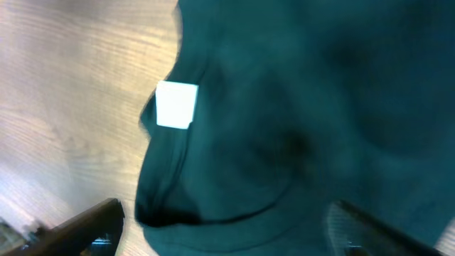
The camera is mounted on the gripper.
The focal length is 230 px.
Can you tell how far the black fabric at (323, 75) is from the camera? No need to be exact. Tell me briefly. Around 17 centimeters.
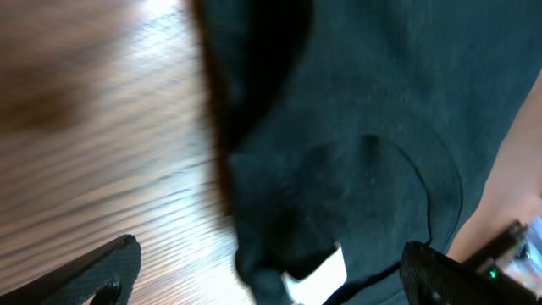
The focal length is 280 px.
Can you tell how far the black fabric at (326, 62) is from the camera? No need to be exact. Tell me briefly. Around 14 centimeters.
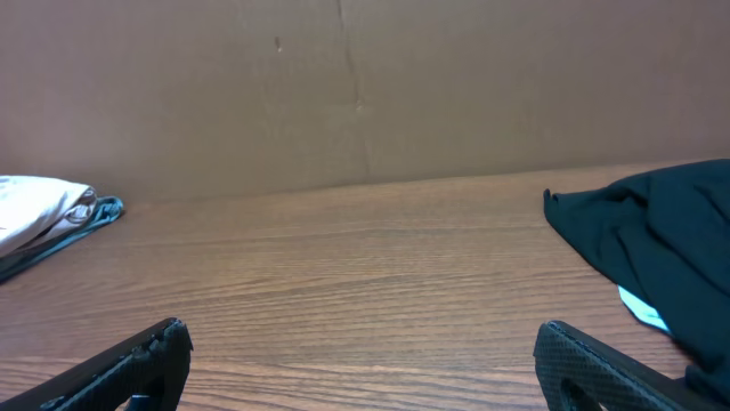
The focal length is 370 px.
Can you tell how far the black fabric at (645, 226) is from the camera? No need to be exact. Tell me briefly. Around 39 centimeters.
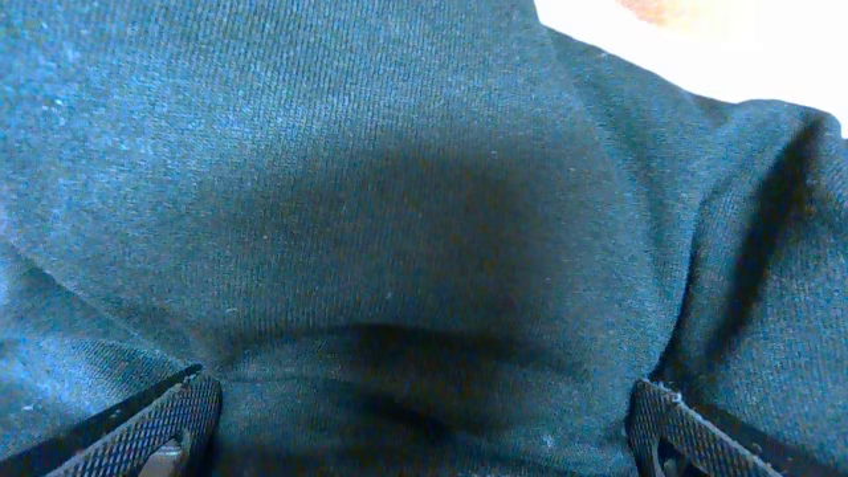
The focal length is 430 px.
Can you tell how far the black fabric at (372, 203) is from the camera? No need to be exact. Tell me briefly. Around 9 centimeters.
